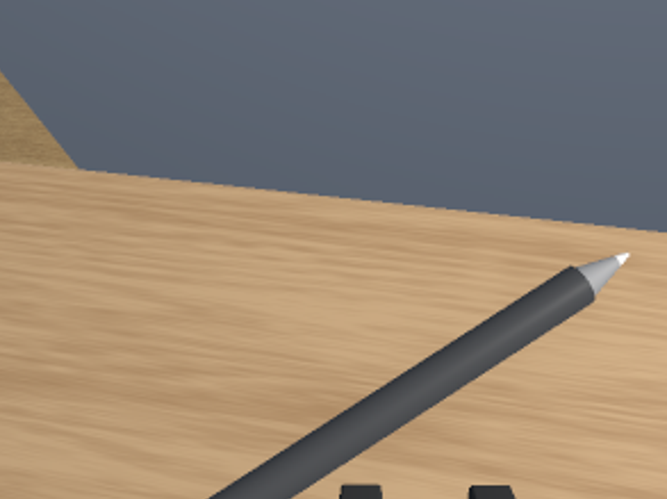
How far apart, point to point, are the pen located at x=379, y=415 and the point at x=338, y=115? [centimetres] Around 57.0 centimetres.
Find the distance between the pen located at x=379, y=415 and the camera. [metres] Around 0.171 metres.
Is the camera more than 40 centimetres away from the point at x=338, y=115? Yes.
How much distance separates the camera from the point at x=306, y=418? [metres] Around 0.183 metres.
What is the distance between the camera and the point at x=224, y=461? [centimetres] Around 18.2 centimetres.
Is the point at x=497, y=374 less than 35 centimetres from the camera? Yes.
